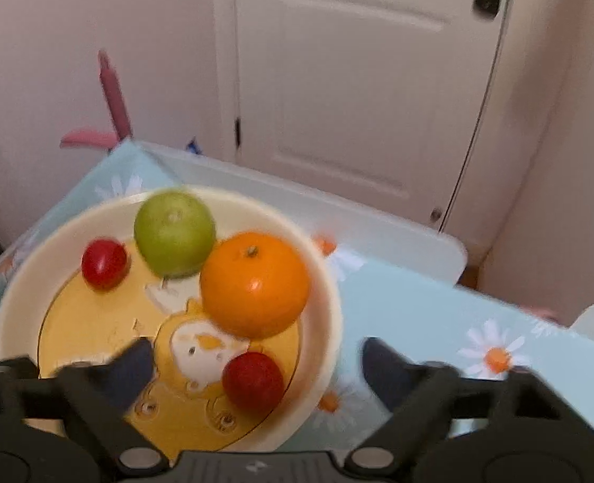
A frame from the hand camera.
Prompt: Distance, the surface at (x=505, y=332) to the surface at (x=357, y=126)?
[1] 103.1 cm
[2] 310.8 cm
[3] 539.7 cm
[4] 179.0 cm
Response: [1] 103.1 cm

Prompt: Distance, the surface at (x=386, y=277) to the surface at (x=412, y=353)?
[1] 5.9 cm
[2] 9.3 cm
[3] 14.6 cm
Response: [1] 5.9 cm

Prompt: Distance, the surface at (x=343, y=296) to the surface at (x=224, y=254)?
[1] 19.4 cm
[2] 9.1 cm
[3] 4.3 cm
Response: [2] 9.1 cm

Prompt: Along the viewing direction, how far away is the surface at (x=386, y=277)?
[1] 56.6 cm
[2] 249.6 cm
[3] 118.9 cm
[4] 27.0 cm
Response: [4] 27.0 cm

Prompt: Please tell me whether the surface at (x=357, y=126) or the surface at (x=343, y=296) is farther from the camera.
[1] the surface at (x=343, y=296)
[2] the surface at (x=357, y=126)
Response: [2] the surface at (x=357, y=126)

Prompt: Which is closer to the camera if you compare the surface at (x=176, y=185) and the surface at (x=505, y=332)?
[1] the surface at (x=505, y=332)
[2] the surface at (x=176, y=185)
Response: [1] the surface at (x=505, y=332)

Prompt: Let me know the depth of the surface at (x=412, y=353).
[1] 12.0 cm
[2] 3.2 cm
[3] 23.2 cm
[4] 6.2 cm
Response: [3] 23.2 cm

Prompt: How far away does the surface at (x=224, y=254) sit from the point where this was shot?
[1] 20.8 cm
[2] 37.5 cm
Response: [1] 20.8 cm

